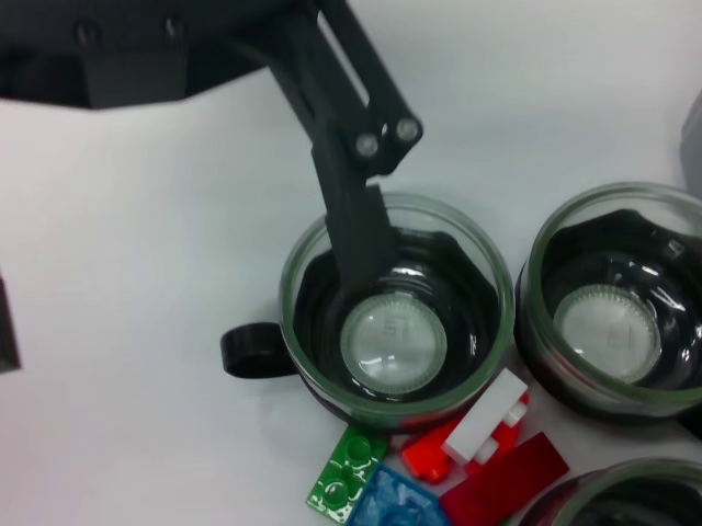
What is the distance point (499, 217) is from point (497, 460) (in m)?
0.10

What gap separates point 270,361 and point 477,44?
0.18 meters

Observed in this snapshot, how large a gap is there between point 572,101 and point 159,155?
181 millimetres

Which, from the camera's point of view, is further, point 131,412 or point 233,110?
point 233,110

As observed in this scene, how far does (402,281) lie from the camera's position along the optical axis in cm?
25.2

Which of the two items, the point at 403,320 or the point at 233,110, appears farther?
the point at 233,110

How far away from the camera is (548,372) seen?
218 mm

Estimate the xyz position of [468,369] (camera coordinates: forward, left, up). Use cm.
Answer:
(23.5, -3.9, -3.7)

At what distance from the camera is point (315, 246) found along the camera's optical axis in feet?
0.75

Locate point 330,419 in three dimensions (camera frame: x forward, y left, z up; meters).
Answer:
(0.240, 0.010, -0.055)

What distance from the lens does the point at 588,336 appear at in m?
0.25

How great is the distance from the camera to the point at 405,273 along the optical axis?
250mm

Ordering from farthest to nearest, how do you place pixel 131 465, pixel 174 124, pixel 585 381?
pixel 174 124, pixel 131 465, pixel 585 381

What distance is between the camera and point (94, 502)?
23.1 cm

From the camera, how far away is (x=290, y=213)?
0.28 metres

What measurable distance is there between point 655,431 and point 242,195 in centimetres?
18.1

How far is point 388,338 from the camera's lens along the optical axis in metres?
0.25

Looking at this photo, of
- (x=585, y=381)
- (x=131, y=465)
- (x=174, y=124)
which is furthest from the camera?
(x=174, y=124)

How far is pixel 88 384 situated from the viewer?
0.816 feet

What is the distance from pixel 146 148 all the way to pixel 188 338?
0.09 m

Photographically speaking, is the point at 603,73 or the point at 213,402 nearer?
the point at 213,402

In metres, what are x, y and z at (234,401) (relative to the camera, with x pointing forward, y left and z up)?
(0.244, 0.045, -0.050)

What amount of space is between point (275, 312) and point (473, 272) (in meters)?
0.08
